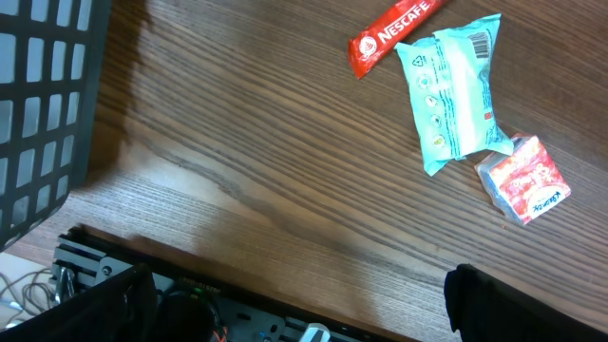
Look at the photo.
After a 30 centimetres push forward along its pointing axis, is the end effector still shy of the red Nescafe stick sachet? no
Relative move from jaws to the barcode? The move is 14.0 centimetres to the right, 5.8 centimetres up and 19.4 centimetres forward.
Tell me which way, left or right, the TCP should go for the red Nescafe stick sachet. Right.
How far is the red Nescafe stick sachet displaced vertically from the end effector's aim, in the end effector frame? Shift 5.6 centimetres up to line up.
